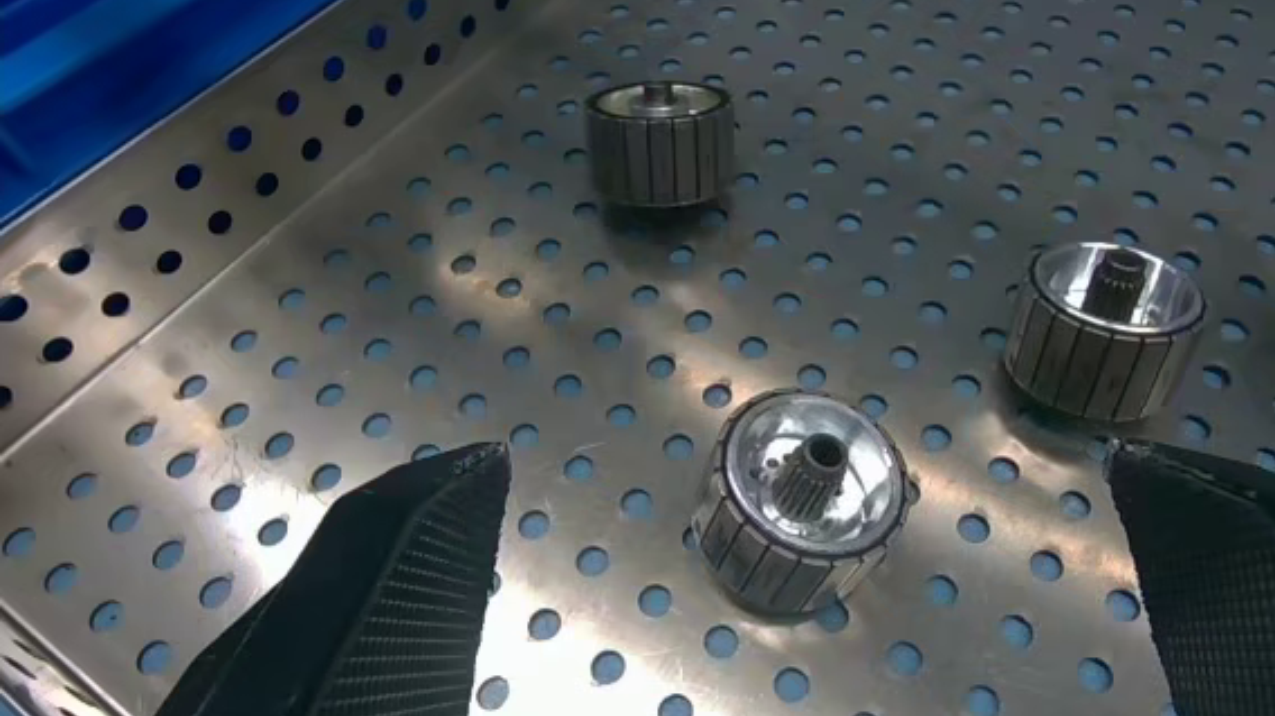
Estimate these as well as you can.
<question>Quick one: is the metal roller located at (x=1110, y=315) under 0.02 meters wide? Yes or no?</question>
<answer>no</answer>
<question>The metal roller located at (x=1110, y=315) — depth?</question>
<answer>192 millimeters</answer>
